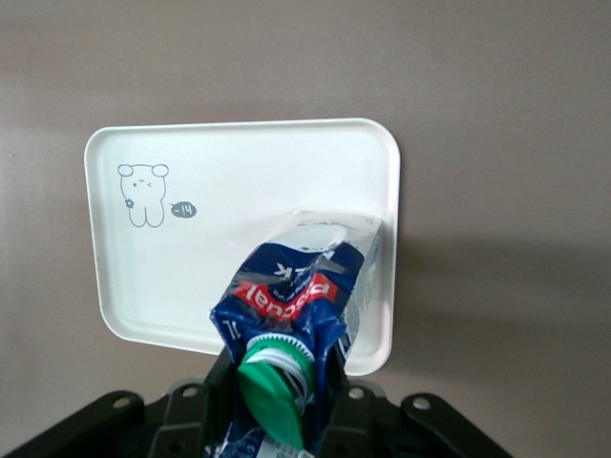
the green cap width (real) (mm) = 26
